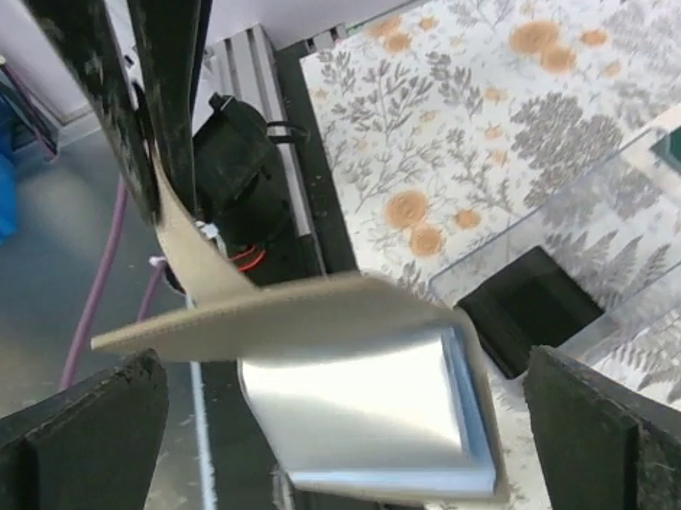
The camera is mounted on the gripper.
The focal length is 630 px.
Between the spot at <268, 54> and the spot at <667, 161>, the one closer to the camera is the spot at <667, 161>.
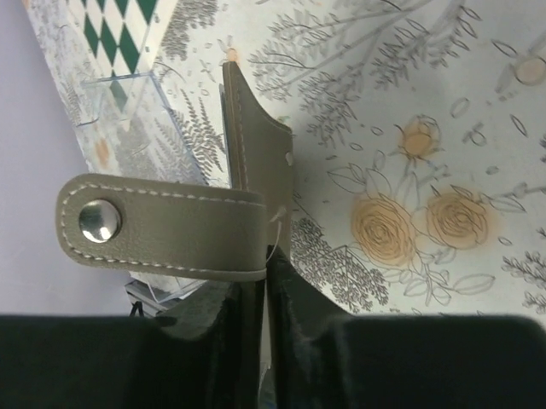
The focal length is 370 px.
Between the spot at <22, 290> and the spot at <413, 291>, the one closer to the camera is the spot at <413, 291>.
